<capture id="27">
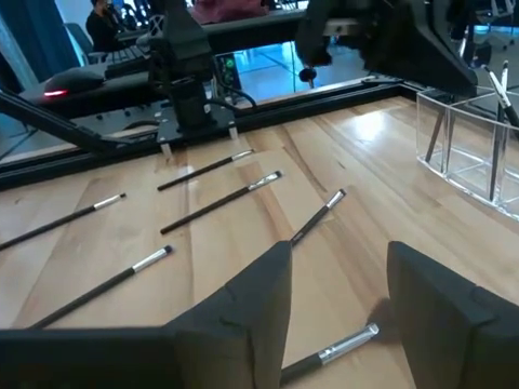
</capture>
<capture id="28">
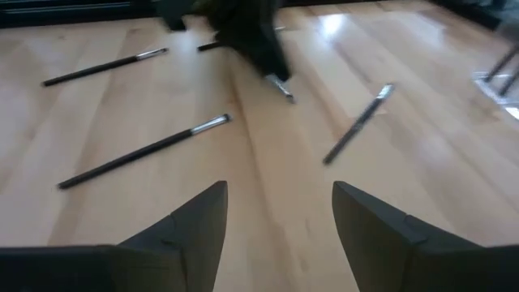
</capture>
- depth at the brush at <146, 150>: 8.3 in.
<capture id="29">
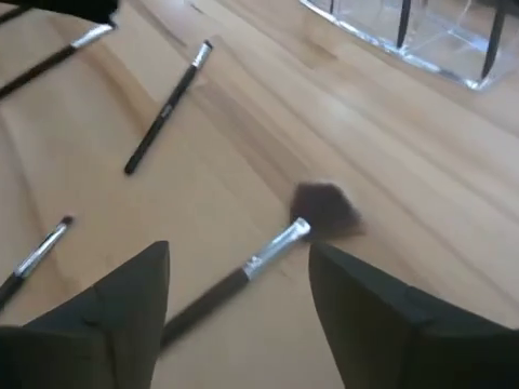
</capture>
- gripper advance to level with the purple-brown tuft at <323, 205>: 2.9 in.
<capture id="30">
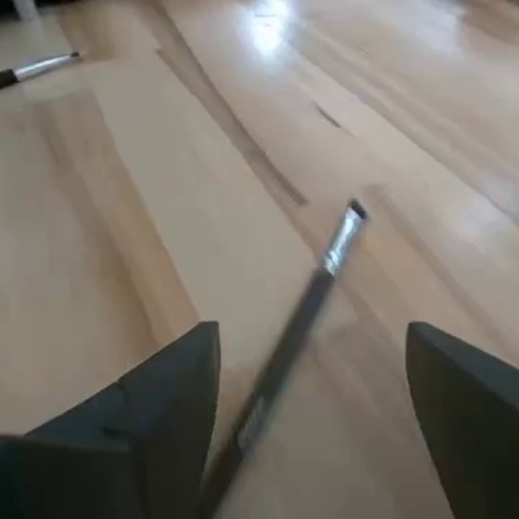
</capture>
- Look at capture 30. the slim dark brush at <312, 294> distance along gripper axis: 1.3 in.
